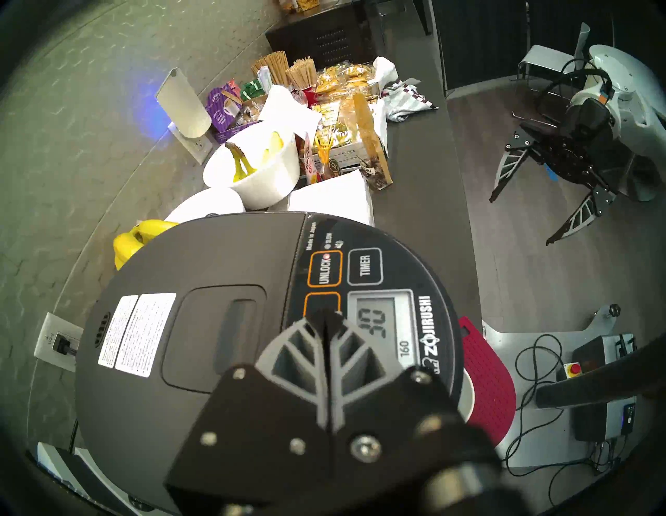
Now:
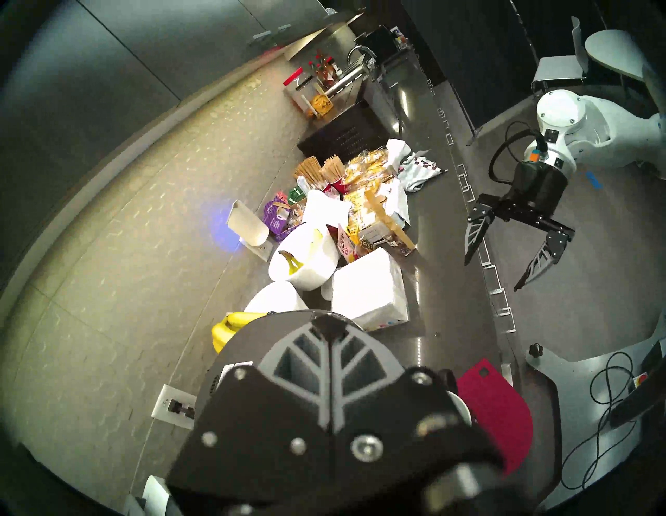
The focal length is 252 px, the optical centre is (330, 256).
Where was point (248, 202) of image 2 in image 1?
[190, 79]
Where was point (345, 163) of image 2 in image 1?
[318, 70]
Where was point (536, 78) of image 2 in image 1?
[525, 60]
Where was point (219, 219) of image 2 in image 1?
[146, 91]
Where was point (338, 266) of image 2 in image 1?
[297, 186]
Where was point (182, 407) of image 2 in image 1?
[70, 347]
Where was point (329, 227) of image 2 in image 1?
[295, 134]
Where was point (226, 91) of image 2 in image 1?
out of view
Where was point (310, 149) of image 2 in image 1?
[279, 44]
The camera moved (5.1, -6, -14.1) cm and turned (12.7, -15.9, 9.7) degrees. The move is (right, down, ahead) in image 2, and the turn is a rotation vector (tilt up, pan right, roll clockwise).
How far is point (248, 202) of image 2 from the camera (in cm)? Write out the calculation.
Match in image 1: (190, 79)
Lens distortion: too large to triangulate
Depth ≈ 85.9 cm
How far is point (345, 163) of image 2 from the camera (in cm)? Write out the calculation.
Match in image 1: (318, 70)
Lens distortion: too large to triangulate
Depth ≈ 111.4 cm
